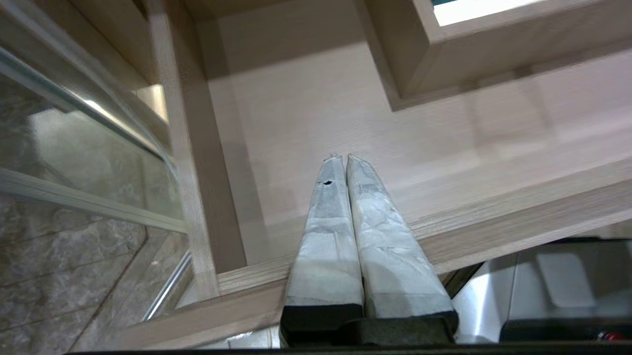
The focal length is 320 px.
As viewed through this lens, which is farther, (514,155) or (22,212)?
(22,212)

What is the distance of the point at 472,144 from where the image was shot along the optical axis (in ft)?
1.368

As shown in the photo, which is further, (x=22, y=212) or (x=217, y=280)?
(x=22, y=212)

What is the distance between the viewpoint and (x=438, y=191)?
1.316ft

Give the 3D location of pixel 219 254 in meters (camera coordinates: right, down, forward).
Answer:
(-0.088, 0.064, 0.292)

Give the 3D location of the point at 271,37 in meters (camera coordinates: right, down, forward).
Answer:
(-0.064, -0.208, 0.452)

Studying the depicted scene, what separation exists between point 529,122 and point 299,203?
0.324m

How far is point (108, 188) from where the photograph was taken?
0.373m

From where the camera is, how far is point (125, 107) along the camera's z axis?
1.436 ft

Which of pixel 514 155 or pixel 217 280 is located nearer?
pixel 217 280

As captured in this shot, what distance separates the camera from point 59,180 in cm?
30.0

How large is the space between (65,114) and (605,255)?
2.140 ft

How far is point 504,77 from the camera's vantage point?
43.9cm

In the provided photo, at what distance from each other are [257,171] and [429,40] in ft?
0.796

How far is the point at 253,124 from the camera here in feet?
1.380

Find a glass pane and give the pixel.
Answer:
(73,148)

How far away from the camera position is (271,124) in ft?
1.381

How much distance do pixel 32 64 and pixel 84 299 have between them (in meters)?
0.462
